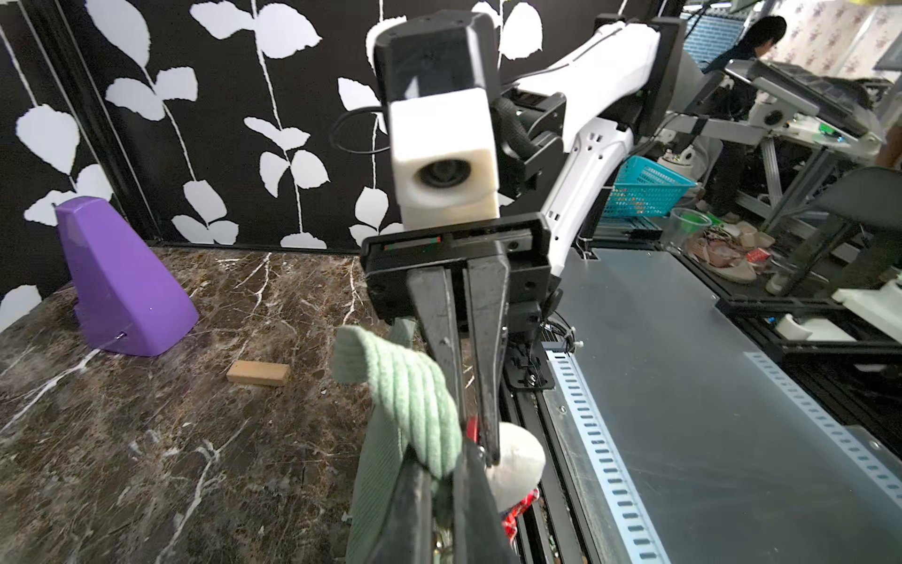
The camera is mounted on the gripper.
Does the wooden block lie left or right of the jaws? Should be left.
How far forward is the wooden block, measured from the fingertips along where the gripper points? Around 26.9 centimetres to go.
